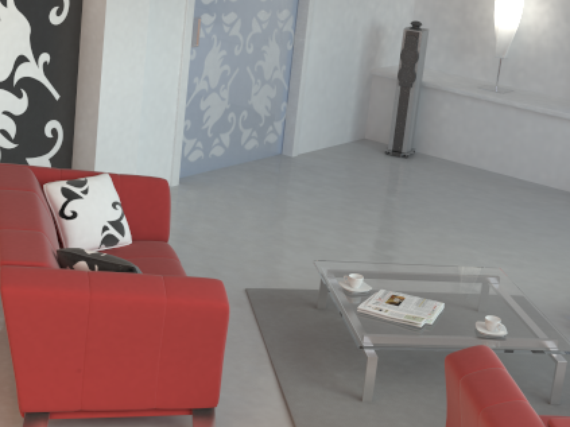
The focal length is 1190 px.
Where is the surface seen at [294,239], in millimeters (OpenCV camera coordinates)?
(65, 166, 7877)

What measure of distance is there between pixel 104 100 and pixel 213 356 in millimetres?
3034

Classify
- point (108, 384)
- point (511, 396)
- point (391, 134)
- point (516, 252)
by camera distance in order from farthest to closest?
point (391, 134), point (516, 252), point (108, 384), point (511, 396)

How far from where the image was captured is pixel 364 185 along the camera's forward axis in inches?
368

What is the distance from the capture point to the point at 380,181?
951 cm

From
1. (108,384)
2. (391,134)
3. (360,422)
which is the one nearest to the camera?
(108,384)

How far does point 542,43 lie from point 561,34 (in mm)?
195

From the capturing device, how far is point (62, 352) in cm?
489

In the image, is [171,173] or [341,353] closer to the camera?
[341,353]

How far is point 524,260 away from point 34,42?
11.4 ft

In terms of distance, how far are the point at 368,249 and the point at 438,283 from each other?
140 cm

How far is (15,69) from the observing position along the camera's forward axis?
726cm

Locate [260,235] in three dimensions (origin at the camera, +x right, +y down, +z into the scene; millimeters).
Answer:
(-156, 140, 7884)

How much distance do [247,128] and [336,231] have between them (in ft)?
5.64

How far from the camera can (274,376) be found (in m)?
5.83

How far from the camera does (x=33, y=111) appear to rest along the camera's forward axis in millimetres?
7466

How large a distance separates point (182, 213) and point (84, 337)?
3316 millimetres

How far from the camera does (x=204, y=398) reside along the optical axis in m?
5.12

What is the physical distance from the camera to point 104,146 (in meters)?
7.78

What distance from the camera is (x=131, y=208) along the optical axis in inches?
250

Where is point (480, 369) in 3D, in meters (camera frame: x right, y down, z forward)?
(0.73, 0.58, 4.45)

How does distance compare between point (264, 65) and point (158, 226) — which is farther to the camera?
point (264, 65)

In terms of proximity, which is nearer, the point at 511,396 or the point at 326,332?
the point at 511,396
